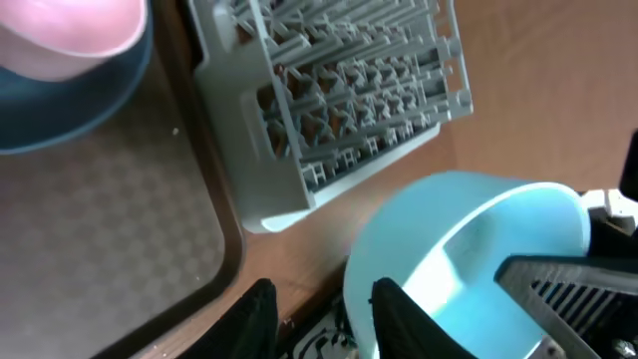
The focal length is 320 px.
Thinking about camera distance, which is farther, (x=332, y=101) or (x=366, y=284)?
(x=332, y=101)

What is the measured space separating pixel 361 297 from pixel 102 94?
20.9 centimetres

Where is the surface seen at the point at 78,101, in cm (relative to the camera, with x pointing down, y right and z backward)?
(-5.2, -16.1, -21.2)

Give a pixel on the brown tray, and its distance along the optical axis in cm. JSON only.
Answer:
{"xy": [101, 229], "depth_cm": 23.8}

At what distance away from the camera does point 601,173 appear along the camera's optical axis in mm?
647

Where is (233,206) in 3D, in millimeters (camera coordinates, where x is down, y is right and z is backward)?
(26, -84, -309)

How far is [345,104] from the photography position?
0.450 metres

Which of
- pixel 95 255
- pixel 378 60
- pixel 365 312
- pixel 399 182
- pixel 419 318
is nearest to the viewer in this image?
pixel 419 318

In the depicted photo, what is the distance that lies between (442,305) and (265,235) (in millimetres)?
200

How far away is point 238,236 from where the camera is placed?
312mm

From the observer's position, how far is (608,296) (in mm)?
143

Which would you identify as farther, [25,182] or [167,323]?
[167,323]

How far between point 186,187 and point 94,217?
7.4 centimetres

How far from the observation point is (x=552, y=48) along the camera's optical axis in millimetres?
623

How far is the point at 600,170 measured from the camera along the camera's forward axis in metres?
0.647

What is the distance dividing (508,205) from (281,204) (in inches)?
6.82

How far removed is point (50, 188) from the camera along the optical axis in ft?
0.713

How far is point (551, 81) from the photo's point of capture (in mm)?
644
